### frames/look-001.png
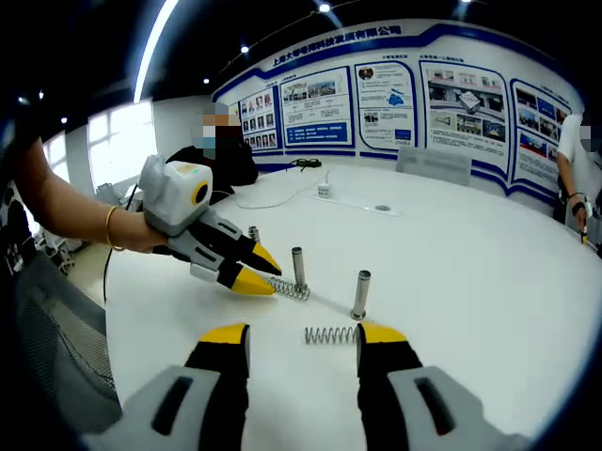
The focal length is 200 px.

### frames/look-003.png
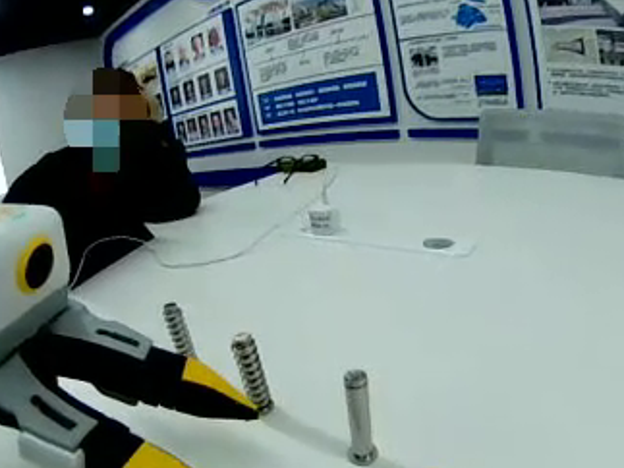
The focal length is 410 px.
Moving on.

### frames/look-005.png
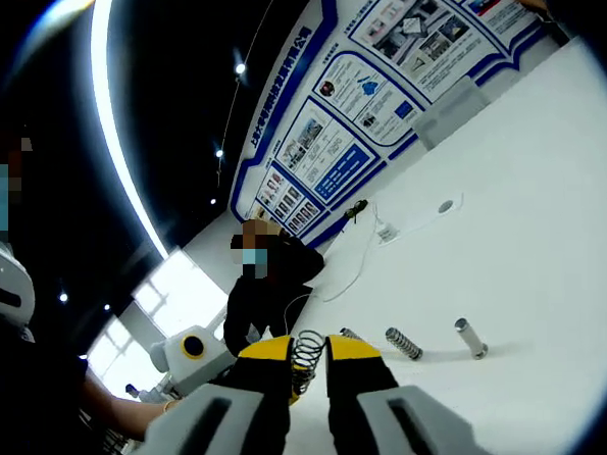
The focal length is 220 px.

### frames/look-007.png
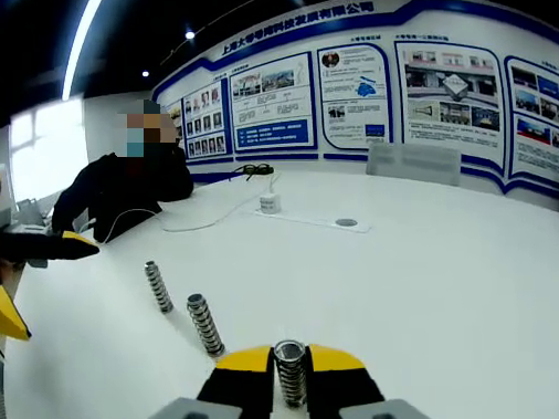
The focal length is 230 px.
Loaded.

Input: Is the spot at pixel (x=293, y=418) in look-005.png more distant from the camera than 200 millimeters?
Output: Yes.
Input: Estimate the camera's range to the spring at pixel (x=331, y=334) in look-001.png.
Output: Roughly 175 millimeters from the viewpoint.
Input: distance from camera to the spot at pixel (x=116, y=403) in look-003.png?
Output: Approximately 271 millimeters.
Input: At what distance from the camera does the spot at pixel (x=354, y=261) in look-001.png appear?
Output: That's 283 millimeters.
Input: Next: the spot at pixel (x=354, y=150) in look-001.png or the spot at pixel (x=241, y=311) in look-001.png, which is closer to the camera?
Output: I'd say the spot at pixel (x=241, y=311) in look-001.png.
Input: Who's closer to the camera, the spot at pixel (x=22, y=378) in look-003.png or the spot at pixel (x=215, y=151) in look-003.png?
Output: The spot at pixel (x=22, y=378) in look-003.png, I think.
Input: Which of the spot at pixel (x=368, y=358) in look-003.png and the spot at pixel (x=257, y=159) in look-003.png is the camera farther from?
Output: I think the spot at pixel (x=257, y=159) in look-003.png.
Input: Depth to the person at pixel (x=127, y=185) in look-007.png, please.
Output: Looks like 543 millimeters.
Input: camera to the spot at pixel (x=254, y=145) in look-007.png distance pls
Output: Somewhere near 2783 millimeters.
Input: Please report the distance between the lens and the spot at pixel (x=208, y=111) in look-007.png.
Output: Approximately 3081 millimeters.
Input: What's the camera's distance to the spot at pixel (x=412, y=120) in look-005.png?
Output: Approximately 1698 millimeters.
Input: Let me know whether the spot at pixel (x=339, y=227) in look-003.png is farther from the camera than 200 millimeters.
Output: Yes.
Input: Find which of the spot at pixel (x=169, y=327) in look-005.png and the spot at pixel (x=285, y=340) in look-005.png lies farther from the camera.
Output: The spot at pixel (x=169, y=327) in look-005.png is the farther one.
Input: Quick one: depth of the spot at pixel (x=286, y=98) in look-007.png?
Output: It's roughly 2324 millimeters from the lens.
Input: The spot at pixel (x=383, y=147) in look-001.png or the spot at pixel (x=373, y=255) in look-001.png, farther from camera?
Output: That would be the spot at pixel (x=383, y=147) in look-001.png.
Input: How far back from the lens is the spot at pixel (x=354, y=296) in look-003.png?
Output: It's roughly 393 millimeters from the lens.
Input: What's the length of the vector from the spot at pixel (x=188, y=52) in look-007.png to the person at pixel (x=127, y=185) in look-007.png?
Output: ~3726 millimeters
